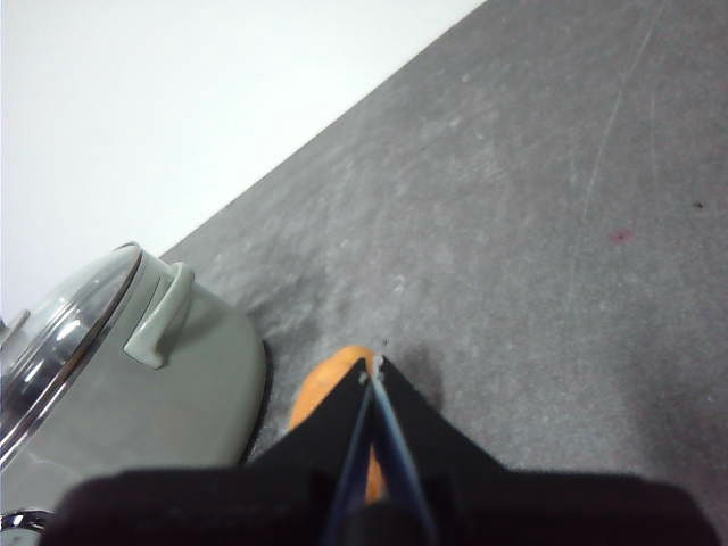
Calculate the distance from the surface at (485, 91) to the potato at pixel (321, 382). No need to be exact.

They're about 0.36m apart.

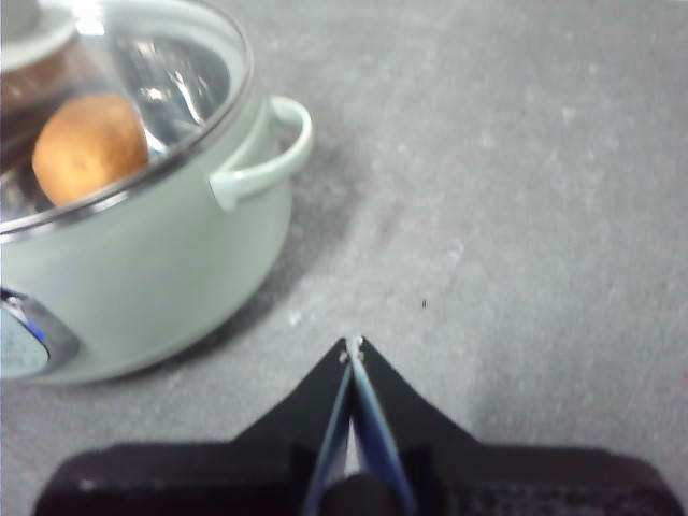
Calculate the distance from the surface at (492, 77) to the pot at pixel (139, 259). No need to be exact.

They're about 0.40m apart.

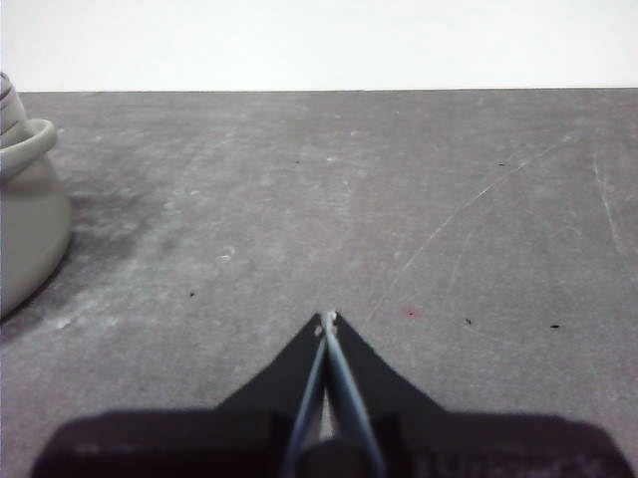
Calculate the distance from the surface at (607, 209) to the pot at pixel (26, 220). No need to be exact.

They're about 0.46m apart.

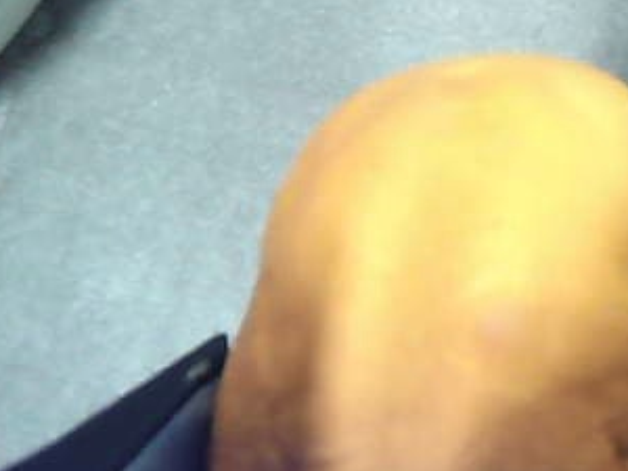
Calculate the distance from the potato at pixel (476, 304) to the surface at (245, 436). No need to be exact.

They're about 0.03m apart.

